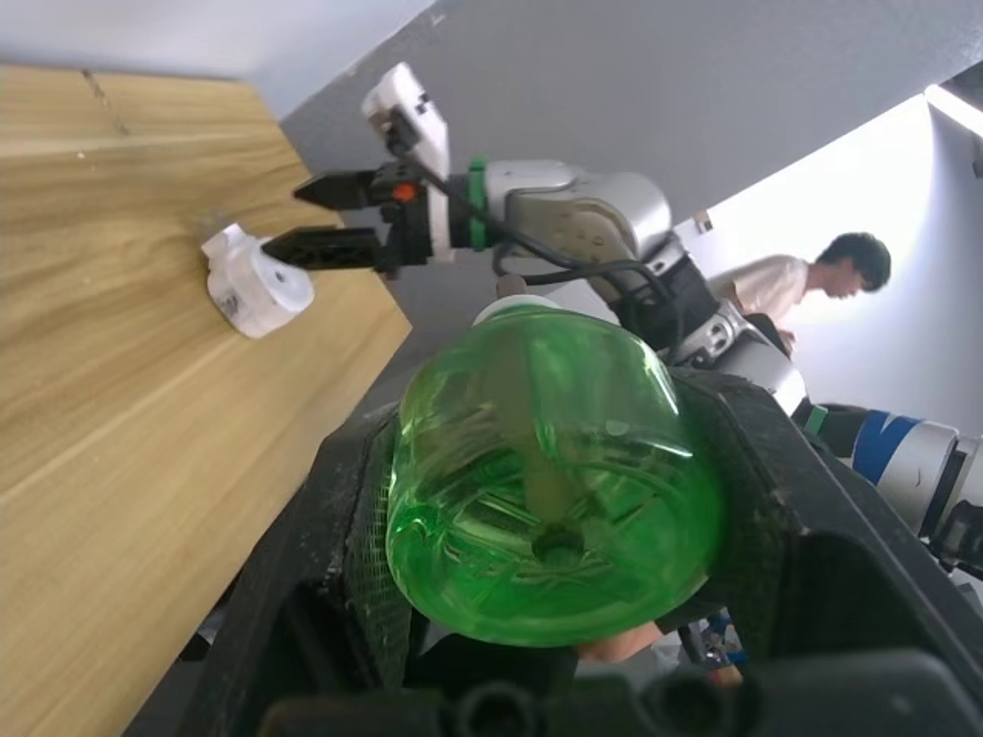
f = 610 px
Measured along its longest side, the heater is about 2.9 in.
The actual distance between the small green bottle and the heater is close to 13.4 in.
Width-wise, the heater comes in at 1.7 in.
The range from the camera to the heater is 14.6 in.
